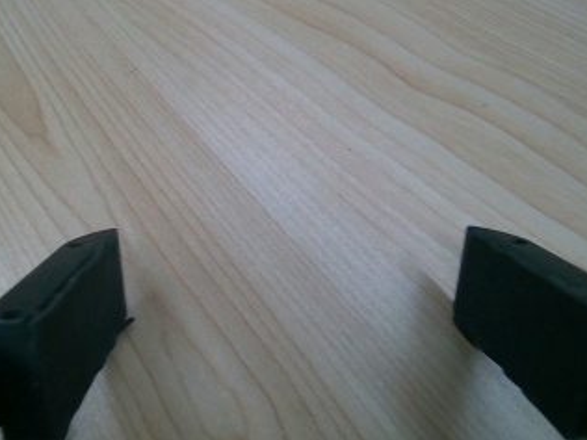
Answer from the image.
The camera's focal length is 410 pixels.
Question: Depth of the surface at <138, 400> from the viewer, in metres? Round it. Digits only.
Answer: 0.09

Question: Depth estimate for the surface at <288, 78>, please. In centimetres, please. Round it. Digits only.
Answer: 14

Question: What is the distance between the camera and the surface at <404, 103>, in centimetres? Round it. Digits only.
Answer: 14

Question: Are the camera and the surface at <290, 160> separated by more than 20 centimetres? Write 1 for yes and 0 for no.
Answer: 0

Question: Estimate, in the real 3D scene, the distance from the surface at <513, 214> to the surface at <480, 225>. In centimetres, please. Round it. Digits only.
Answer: 1

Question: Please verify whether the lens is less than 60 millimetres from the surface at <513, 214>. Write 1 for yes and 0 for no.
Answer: 0

